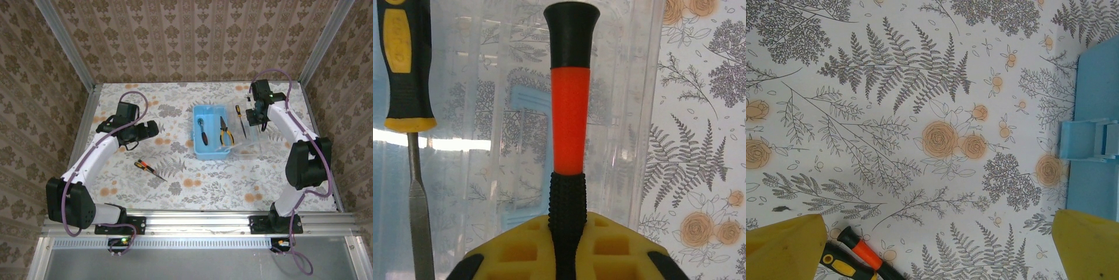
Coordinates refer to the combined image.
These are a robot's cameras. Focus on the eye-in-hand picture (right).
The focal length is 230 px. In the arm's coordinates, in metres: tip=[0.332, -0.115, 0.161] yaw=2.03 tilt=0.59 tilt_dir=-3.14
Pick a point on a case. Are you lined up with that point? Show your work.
Case: at (1095, 87)
Going straight down, the gripper lands at: (897, 184)
Gap right in the image ≈ 0.227 m
Gap up in the image ≈ 0.107 m
Image right, in the arm's axes = (cos(yaw), sin(yaw)) = (cos(2.03), sin(2.03)) = (-0.443, 0.896)
Image up, in the arm's axes = (-sin(yaw), cos(yaw)) = (-0.896, -0.443)
Move = gap right * image right + gap up * image up = 0.227 * (-0.443, 0.896) + 0.107 * (-0.896, -0.443) = (-0.196, 0.156) m
Target = tip + move = (0.332, -0.115) + (-0.196, 0.156) = (0.136, 0.041) m
Length of the move = sqrt((-0.196)^2 + 0.156^2) = 0.251 m
Lined up (within 0.02 m)? 0.251 >= 0.02, so no
